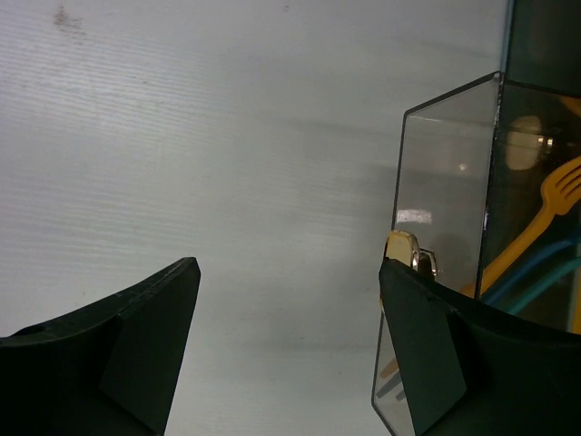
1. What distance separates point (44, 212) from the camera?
Its depth is about 22.4 centimetres.
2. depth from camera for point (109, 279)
23.6 centimetres or so.
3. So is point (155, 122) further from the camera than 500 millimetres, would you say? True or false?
False.
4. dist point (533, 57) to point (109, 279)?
Close to 34.4 centimetres.
